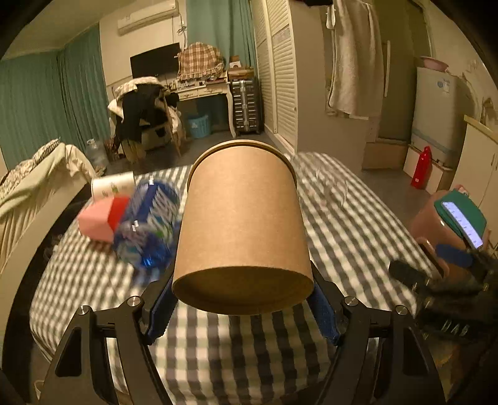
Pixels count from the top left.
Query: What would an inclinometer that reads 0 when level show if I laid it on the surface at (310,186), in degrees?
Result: 0°
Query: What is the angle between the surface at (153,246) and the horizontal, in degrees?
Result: 89°
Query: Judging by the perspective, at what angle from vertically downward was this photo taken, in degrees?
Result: 55°
